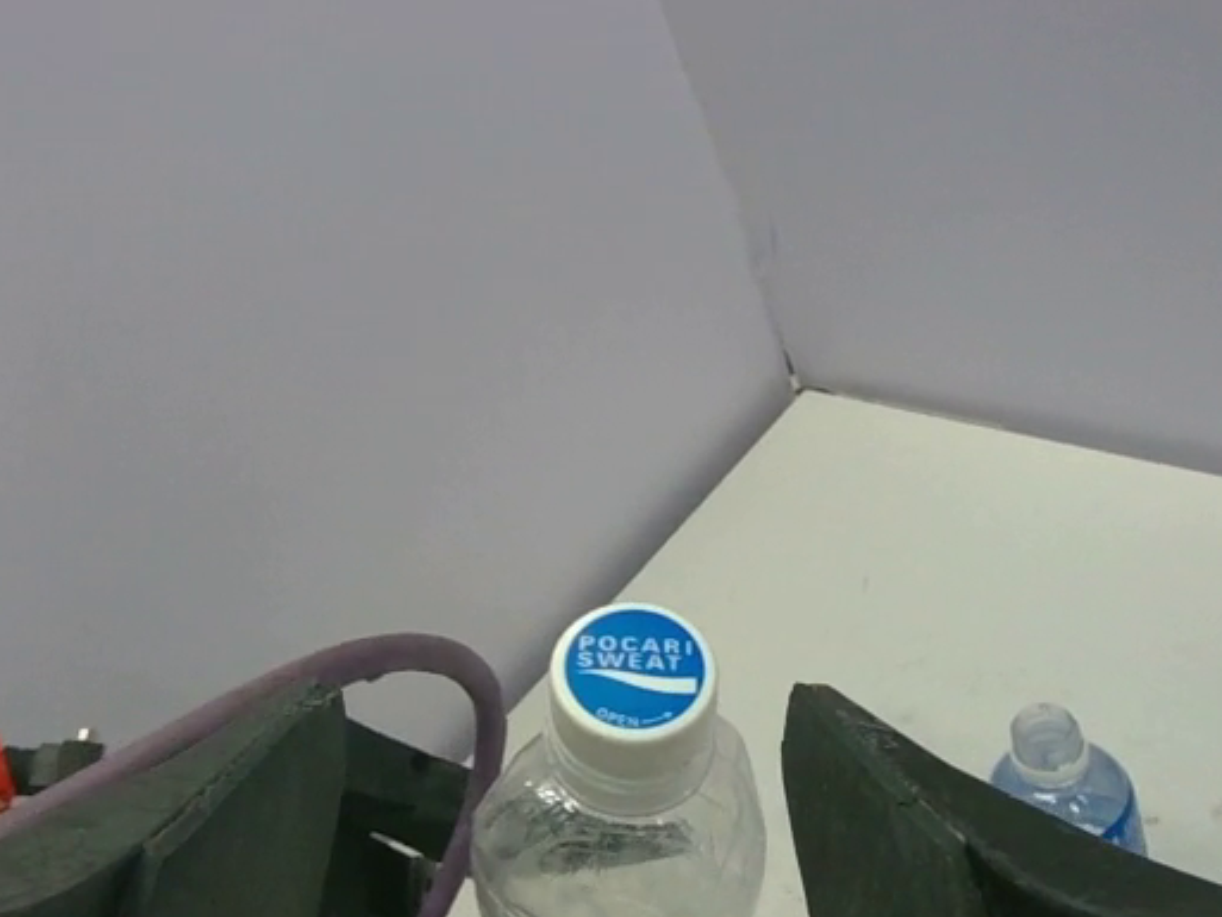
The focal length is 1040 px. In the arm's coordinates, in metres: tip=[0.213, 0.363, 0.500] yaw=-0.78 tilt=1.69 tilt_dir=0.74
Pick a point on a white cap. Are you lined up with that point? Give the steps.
White cap: pixel (634, 660)
Where the gripper would land if lowered vertically: below the picture
Gap right in the picture ≈ 0.004 m
Gap up in the picture ≈ 0.023 m
Picture right, in the arm's axes = (cos(yaw), sin(yaw)) = (cos(-0.78), sin(-0.78)) = (0.711, -0.703)
Picture up, in the arm's axes = (-sin(yaw), cos(yaw)) = (0.703, 0.711)
Move = gap right × picture right + gap up × picture up = 0.004 × (0.711, -0.703) + 0.023 × (0.703, 0.711) = (0.019, 0.014) m
Goal = tip + move = (0.213, 0.363) + (0.019, 0.014) = (0.232, 0.377) m
Length of the move = √(0.019² + 0.014²) = 0.024 m
Lined up (within 0.02 m)? 0.024 ≥ 0.02, so no
